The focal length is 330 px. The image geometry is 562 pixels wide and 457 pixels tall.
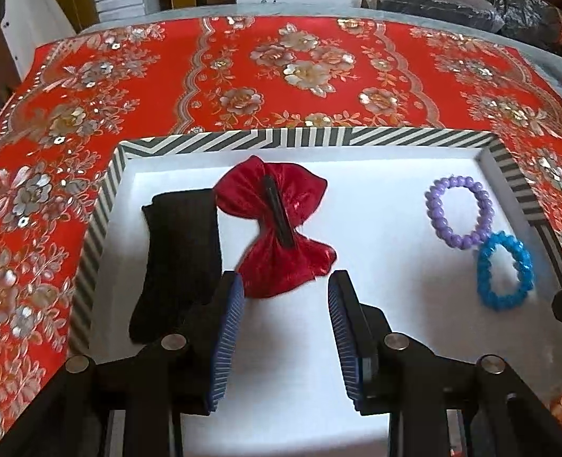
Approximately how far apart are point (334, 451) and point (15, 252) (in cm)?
28.0

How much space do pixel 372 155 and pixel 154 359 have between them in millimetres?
235

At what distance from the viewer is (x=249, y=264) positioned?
203mm

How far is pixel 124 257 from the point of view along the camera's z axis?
212 mm

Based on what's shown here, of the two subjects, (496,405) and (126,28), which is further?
(126,28)

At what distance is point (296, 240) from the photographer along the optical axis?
0.670 ft

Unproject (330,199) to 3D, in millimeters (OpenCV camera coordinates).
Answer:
(37, -21, 243)

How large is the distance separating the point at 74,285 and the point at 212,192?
0.361ft

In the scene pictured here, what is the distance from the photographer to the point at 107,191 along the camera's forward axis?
8.11 inches

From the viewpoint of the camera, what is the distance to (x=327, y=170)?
0.258m

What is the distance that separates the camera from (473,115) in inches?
12.46

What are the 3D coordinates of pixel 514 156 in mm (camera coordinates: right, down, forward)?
(257, -73, 286)

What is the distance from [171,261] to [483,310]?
0.211 m

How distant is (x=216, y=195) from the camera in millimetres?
235

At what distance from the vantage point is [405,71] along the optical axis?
0.358 metres

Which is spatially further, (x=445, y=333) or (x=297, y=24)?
(x=297, y=24)

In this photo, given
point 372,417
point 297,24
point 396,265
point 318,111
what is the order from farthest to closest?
point 297,24 → point 318,111 → point 396,265 → point 372,417

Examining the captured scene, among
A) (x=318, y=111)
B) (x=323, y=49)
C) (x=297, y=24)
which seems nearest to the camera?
(x=318, y=111)

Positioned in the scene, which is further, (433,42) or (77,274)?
(433,42)

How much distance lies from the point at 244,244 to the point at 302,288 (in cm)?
4.9

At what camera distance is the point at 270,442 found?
15.5cm

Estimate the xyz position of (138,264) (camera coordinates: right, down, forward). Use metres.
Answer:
(-0.099, 0.027, 0.211)

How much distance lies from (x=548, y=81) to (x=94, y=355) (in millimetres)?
747
